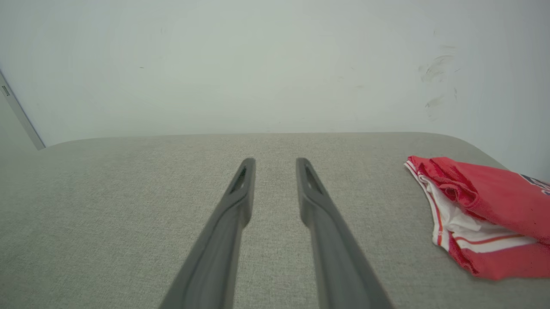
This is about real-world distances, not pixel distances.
the point at 484,125 distance from the point at 53,272: 95 centimeters
camera range to the point at 230,79: 62 centimeters
closer one (the point at 343,49, the point at 129,263): the point at 129,263
depth at the point at 53,272: 21 centimeters
more distant: the point at 239,23 or the point at 414,179: the point at 239,23
sensor-to-point at 484,125 distance: 58 centimeters
